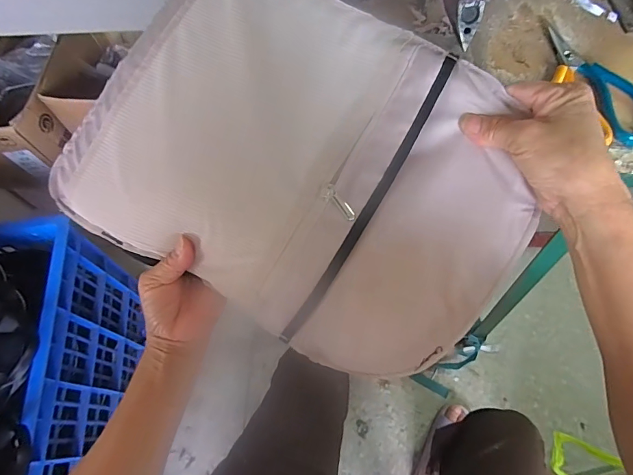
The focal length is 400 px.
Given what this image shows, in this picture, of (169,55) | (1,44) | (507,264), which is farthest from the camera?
(1,44)

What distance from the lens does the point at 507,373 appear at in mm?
1037

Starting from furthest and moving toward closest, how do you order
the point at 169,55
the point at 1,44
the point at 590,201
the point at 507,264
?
1. the point at 1,44
2. the point at 169,55
3. the point at 507,264
4. the point at 590,201

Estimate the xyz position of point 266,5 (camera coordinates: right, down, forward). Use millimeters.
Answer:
(-43, -201, 331)

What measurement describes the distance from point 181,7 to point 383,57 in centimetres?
18.6

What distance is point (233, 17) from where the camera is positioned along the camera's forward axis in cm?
33.3

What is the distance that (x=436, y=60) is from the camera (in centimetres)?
30.4

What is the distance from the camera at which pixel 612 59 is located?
1.422ft

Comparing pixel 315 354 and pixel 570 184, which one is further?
pixel 315 354

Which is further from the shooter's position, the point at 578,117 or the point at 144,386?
the point at 144,386

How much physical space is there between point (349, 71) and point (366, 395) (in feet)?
2.838

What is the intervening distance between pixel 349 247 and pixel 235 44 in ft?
0.650

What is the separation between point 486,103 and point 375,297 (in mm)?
170

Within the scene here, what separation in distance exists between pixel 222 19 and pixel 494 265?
0.306m

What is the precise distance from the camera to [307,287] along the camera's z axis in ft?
1.036

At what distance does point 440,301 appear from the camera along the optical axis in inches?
12.25

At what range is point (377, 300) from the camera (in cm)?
31.3

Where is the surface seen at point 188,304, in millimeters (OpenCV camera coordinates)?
(-112, 58, 350)

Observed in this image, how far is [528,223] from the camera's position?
0.295 metres

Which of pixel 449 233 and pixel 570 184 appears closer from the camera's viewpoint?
pixel 570 184

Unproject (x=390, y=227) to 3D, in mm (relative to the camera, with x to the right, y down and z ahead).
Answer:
(58, -8, 310)

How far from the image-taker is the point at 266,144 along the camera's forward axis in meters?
0.318

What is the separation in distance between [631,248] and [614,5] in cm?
40.2
